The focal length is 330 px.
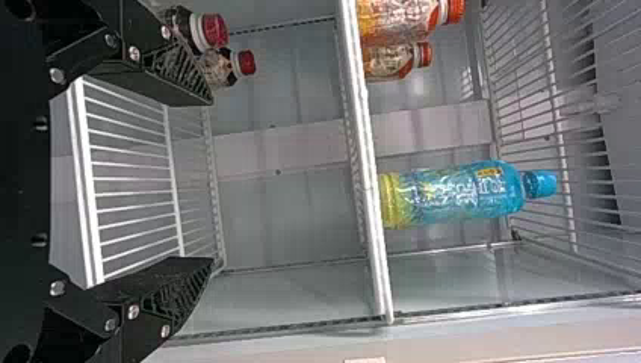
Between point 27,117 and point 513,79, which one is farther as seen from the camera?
point 513,79

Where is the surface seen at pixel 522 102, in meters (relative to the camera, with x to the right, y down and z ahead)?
(0.367, -0.146, 0.609)

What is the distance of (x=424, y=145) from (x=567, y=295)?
356mm

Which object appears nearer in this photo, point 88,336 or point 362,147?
point 88,336

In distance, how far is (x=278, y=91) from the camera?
26.33 inches

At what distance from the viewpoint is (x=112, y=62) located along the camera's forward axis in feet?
0.400

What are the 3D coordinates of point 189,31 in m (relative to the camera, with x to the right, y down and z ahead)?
(-0.157, -0.172, 0.376)

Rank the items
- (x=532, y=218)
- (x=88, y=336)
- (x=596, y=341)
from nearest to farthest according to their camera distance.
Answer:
(x=88, y=336)
(x=596, y=341)
(x=532, y=218)

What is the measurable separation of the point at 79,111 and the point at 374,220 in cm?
31.2

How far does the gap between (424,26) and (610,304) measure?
0.347 meters

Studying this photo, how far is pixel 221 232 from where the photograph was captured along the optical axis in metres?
0.661

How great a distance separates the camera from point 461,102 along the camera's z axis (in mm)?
651

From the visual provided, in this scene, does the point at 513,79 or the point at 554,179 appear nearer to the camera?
the point at 554,179

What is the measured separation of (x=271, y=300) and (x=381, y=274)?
0.211 meters

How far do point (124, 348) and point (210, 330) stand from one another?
0.303 metres

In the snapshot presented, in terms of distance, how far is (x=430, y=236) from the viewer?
644mm

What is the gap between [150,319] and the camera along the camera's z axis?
0.400 ft

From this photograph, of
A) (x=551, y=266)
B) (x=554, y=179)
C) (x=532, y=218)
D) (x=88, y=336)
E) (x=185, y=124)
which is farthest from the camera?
(x=185, y=124)

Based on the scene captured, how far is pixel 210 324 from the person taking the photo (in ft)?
1.305

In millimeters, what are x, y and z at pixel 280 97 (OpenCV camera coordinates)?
(-92, -168, 669)

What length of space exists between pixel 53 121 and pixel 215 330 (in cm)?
62.1

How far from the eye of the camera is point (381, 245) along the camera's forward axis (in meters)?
0.312

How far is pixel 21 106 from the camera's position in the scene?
0.073 m
